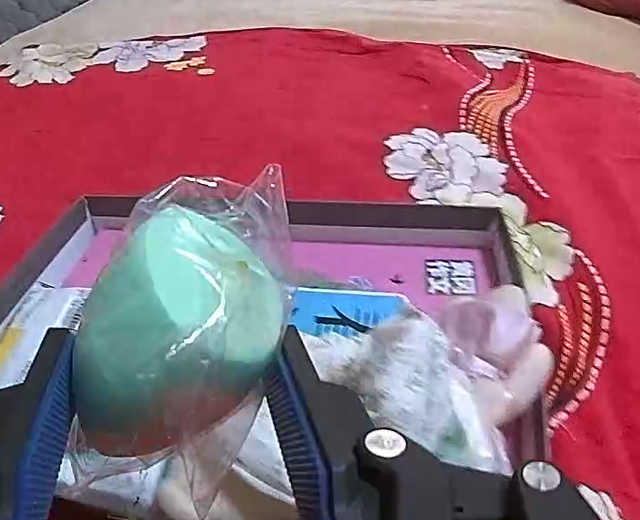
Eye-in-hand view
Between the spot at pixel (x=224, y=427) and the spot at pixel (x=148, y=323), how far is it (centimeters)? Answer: about 3.3 centimeters
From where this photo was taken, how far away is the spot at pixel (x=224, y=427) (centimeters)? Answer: about 11.5 centimeters
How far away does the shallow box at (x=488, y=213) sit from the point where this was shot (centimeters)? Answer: about 34.5 centimeters
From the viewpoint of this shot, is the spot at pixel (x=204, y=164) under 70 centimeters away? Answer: yes
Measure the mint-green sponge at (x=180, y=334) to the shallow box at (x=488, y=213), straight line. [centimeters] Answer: about 28.6 centimeters
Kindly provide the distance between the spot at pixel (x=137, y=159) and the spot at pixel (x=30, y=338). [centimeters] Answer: about 24.8 centimeters
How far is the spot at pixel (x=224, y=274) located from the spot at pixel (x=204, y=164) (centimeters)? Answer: about 35.4 centimeters
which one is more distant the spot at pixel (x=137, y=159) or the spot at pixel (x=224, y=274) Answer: the spot at pixel (x=137, y=159)
